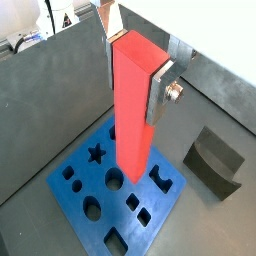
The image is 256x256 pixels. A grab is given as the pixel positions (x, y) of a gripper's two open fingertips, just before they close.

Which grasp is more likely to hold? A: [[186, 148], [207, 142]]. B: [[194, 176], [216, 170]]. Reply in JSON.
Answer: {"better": "B", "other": "off_balance"}

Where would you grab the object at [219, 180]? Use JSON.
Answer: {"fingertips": [[180, 155], [204, 154]]}

